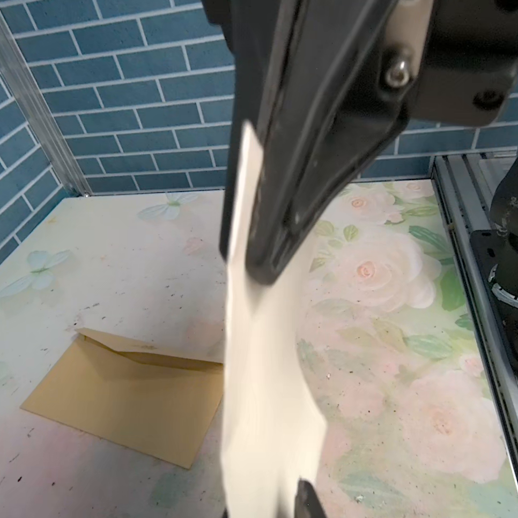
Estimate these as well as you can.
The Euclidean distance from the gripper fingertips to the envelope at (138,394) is 33.8 cm.
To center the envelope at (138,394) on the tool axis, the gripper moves 13.9 cm to the left and 18.5 cm down.
